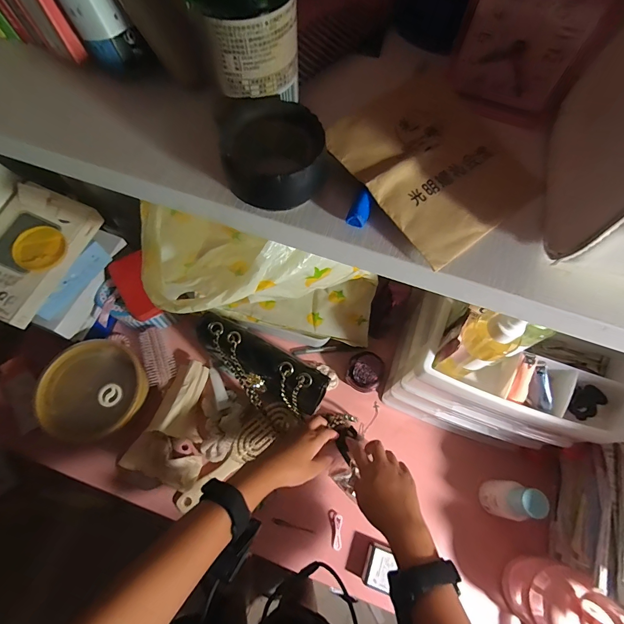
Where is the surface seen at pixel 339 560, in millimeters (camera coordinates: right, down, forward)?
(40, 364, 518)

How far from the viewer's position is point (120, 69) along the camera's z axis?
191mm

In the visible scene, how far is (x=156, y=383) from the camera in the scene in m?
0.587

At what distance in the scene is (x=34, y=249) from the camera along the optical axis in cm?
48.5

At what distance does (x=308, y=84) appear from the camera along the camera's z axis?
0.630ft

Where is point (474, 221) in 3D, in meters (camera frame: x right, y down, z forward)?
(0.075, -0.042, 0.163)

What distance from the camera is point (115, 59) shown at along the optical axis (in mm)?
186

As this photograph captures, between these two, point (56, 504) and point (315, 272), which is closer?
point (315, 272)

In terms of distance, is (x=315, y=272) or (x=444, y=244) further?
(x=315, y=272)

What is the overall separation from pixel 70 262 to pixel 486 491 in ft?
2.291

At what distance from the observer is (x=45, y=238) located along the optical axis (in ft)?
1.605

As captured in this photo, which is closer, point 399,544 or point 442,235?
point 442,235

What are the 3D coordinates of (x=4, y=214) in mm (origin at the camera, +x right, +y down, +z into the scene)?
(-437, -138, 501)

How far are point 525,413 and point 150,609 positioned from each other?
16.80 inches

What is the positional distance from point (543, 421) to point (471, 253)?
356 mm

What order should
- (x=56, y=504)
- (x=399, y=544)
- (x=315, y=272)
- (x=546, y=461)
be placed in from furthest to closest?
1. (x=56, y=504)
2. (x=546, y=461)
3. (x=399, y=544)
4. (x=315, y=272)

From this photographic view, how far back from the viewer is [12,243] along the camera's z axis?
0.484m

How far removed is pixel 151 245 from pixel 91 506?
1237mm

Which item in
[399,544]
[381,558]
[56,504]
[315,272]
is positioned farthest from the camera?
[56,504]

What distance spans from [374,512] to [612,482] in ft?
0.933

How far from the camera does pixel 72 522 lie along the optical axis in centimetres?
112.8

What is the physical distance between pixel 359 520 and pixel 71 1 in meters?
0.628

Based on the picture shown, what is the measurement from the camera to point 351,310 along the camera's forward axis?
0.537 meters
